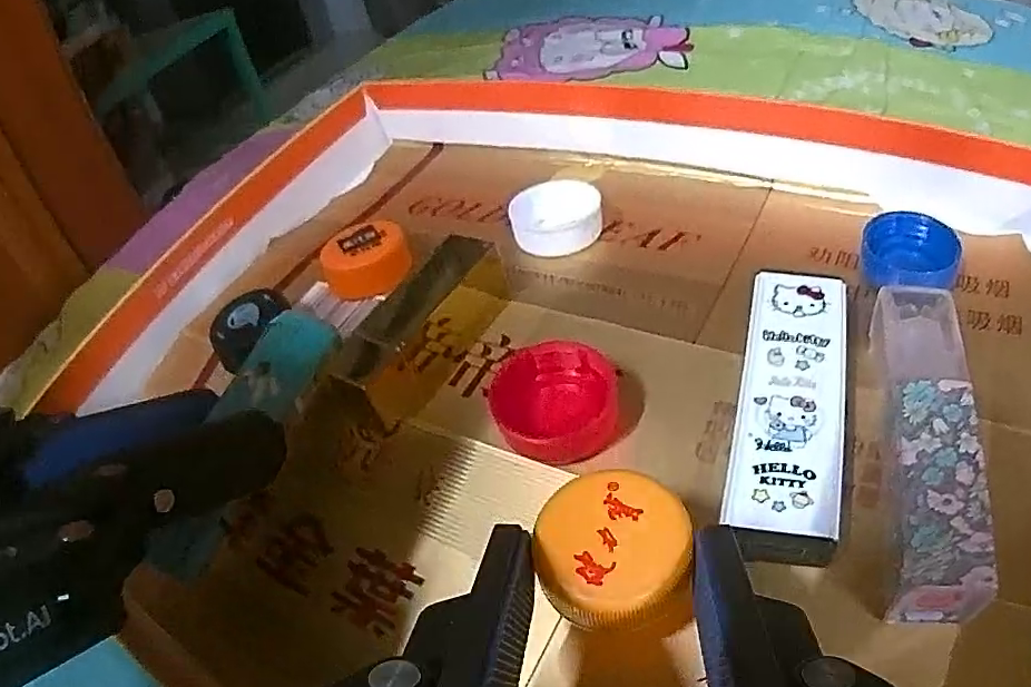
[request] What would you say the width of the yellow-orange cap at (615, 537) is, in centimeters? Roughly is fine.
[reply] Around 3 cm.
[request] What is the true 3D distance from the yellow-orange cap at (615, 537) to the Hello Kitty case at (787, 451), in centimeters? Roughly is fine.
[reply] Around 5 cm.
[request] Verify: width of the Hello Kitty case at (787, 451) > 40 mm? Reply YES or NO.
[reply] NO.
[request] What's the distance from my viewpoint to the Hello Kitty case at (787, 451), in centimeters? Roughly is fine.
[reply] Around 14 cm.
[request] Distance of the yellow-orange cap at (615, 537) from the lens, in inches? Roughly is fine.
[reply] Around 5 in.
